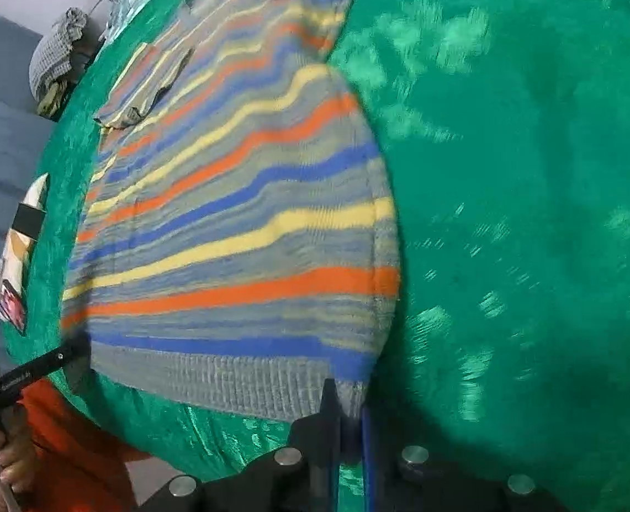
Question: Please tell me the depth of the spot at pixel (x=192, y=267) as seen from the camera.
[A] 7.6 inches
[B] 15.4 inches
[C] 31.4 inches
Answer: A

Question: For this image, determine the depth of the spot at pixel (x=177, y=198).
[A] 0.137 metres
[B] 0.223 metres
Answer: B

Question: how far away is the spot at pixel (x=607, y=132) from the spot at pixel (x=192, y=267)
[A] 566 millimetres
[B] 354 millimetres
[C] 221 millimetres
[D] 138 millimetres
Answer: C

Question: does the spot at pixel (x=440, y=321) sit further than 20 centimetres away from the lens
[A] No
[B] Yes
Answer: A

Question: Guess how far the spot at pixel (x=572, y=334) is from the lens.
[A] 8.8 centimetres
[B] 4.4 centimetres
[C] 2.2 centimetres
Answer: A

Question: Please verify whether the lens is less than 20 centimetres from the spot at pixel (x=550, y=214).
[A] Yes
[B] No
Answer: A

